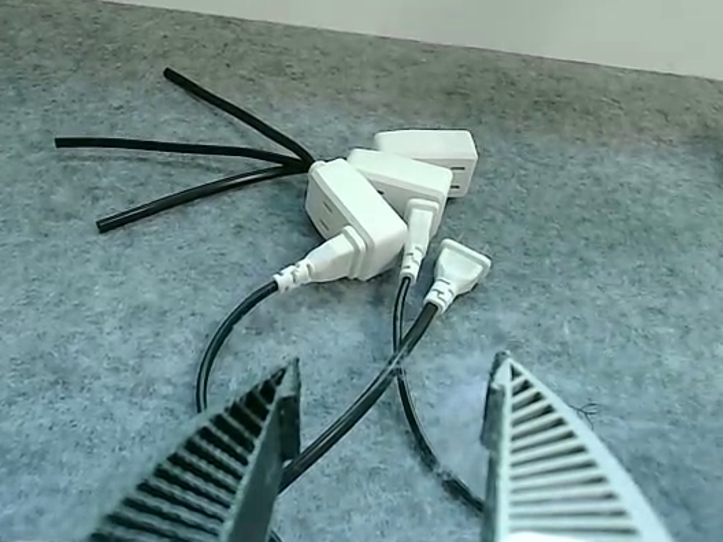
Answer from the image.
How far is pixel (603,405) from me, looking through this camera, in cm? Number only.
24.0
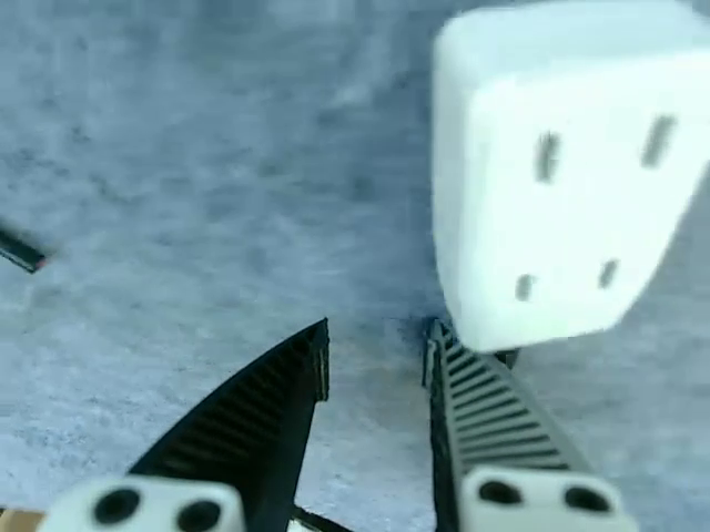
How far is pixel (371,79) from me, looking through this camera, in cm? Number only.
8.4
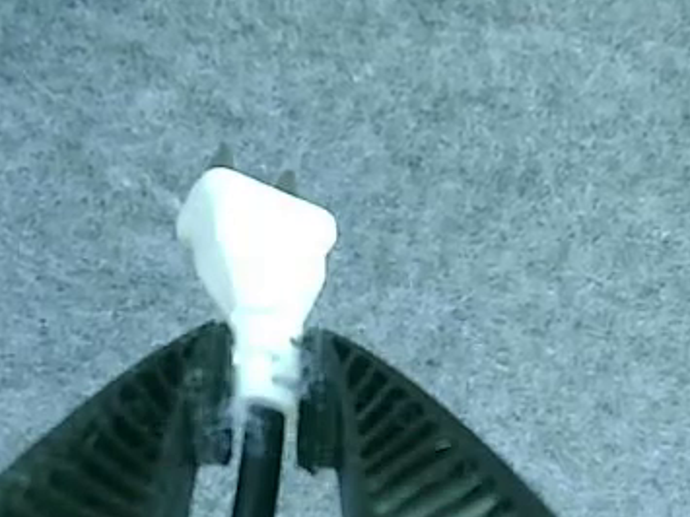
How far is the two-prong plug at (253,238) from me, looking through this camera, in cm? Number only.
14.0
